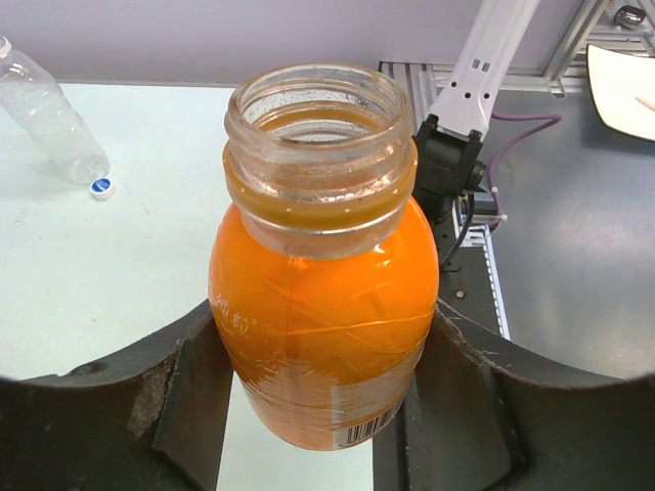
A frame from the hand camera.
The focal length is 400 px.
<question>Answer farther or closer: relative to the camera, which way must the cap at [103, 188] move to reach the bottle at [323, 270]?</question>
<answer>closer</answer>
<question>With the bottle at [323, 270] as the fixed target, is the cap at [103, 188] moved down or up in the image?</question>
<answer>down</answer>
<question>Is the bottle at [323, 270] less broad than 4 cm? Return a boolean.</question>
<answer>False</answer>
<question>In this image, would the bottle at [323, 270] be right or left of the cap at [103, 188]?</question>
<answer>right</answer>
